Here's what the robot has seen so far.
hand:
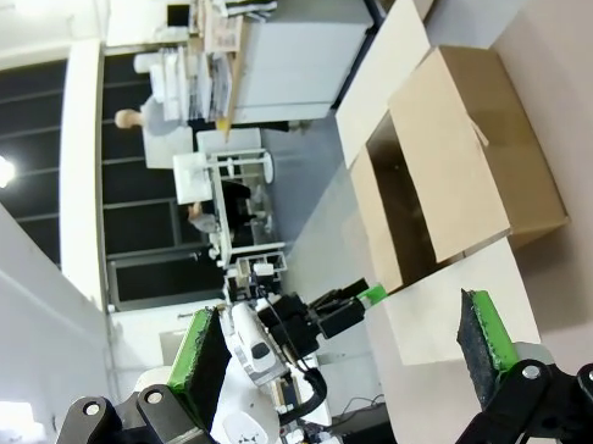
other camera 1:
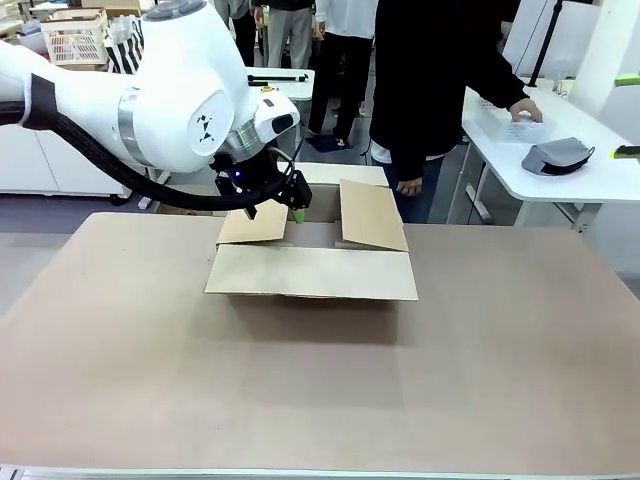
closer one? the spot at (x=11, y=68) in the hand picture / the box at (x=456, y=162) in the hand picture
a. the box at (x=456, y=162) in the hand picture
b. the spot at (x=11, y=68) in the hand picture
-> a
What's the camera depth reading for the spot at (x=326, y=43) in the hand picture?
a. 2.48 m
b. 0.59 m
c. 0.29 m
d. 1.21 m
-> a
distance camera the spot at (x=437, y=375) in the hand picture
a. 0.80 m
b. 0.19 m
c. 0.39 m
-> a
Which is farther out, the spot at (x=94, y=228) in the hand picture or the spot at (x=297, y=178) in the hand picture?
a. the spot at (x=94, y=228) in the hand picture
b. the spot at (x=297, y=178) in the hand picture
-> a
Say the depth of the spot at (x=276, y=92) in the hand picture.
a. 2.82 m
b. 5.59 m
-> a
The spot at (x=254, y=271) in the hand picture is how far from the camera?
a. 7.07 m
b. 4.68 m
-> b
